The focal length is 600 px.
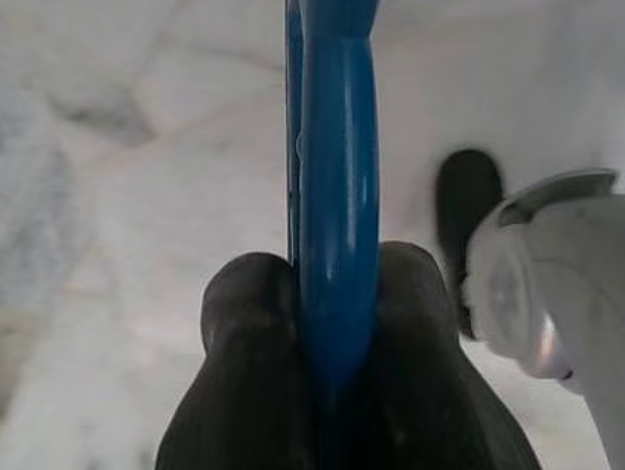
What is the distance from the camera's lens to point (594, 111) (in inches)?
23.89

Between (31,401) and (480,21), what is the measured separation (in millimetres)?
651

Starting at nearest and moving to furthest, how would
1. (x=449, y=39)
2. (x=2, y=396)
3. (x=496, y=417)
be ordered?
(x=496, y=417), (x=449, y=39), (x=2, y=396)

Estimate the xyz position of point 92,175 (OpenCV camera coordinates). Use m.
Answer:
(-0.241, -0.064, 0.635)

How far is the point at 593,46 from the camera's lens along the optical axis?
0.60 meters

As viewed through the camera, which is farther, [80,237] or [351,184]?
[80,237]

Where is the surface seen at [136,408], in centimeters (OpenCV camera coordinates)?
(-20.7, 20.5, 67.6)

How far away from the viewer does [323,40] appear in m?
0.07

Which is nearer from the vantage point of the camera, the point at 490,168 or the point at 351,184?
the point at 351,184

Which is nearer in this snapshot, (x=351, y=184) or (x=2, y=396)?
(x=351, y=184)

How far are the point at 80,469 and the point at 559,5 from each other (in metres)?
0.73

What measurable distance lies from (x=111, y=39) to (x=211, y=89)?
116mm

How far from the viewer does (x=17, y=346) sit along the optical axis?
2.198 ft

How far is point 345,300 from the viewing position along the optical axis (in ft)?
0.22

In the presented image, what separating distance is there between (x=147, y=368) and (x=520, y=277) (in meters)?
0.48

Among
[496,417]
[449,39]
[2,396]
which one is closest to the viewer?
[496,417]

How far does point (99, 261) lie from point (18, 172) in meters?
0.13

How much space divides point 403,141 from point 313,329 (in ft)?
1.86

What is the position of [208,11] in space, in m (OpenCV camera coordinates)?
(-0.106, -0.225, 0.601)

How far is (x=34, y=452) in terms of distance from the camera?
69.4cm

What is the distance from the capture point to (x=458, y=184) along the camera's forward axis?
608 mm

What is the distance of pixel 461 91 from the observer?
0.61 metres

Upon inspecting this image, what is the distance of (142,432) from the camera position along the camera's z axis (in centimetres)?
68.0
